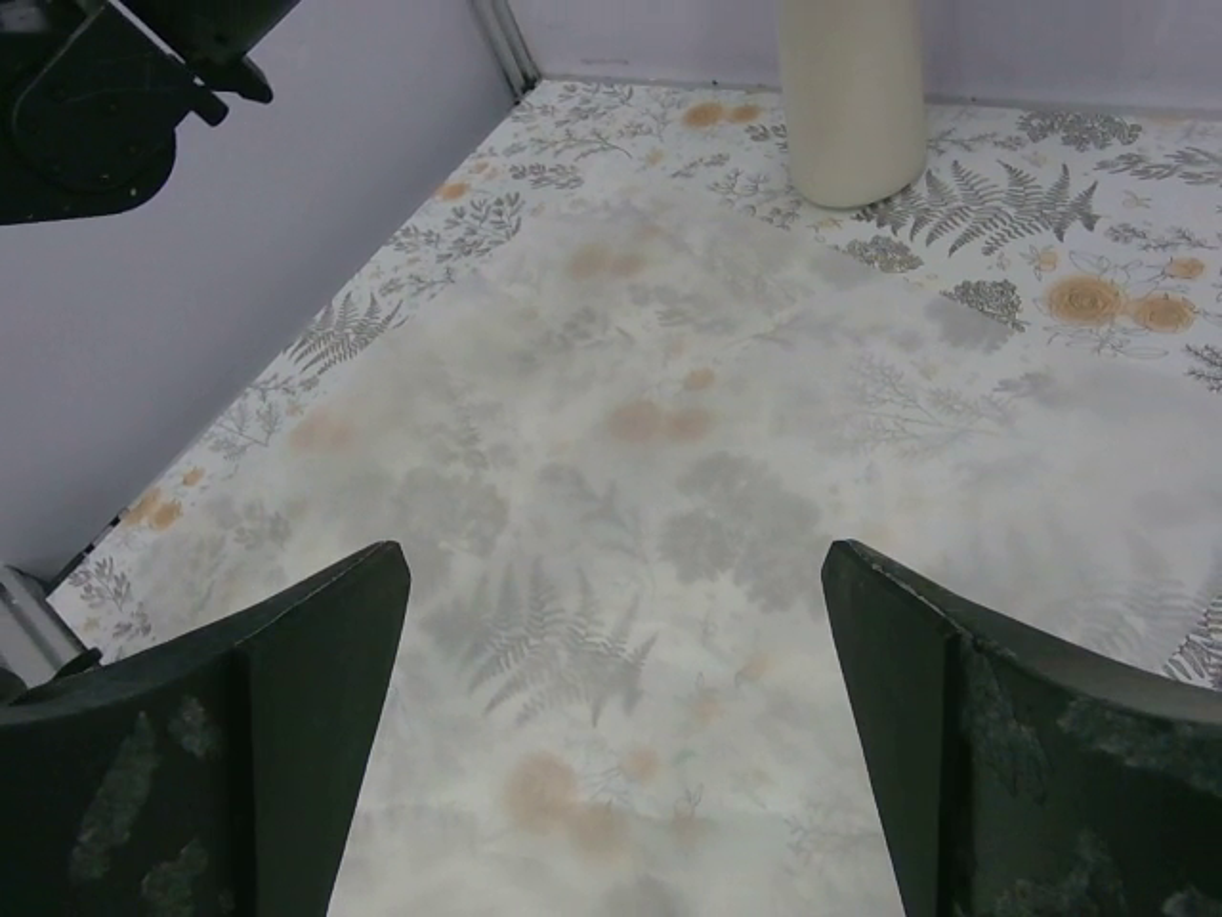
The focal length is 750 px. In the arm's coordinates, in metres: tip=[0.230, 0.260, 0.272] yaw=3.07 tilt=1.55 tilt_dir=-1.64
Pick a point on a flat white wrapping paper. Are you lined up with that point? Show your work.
Flat white wrapping paper: pixel (650, 459)
Going straight down, the gripper lands at: (807, 840)
Offset right in the picture ≈ -0.063 m
Offset up in the picture ≈ 0.229 m
Picture right, in the arm's axes = (cos(yaw), sin(yaw)) = (cos(3.07), sin(3.07)) = (-0.997, 0.072)
Picture up, in the arm's axes = (-sin(yaw), cos(yaw)) = (-0.072, -0.997)
Move = offset right * picture right + offset up * picture up = -0.063 * (-0.997, 0.072) + 0.229 * (-0.072, -0.997) = (0.046, -0.233) m
New position = tip + move = (0.230, 0.260) + (0.046, -0.233) = (0.276, 0.027) m
Distance to move = sqrt(0.046^2 + (-0.233)^2) = 0.237 m
Lined up (within 0.02 m)? 0.237 >= 0.02, so no
